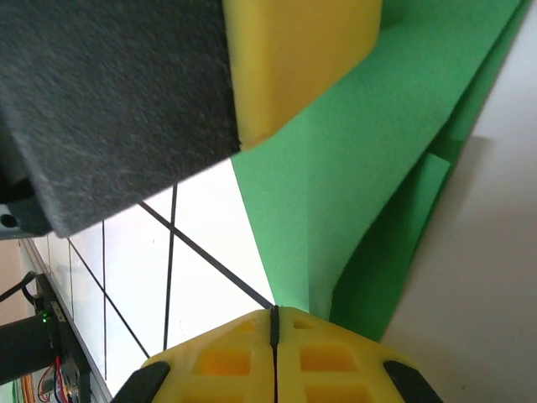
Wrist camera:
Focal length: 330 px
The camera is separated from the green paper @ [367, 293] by 87 mm.
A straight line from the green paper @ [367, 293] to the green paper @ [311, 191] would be 32 mm long.
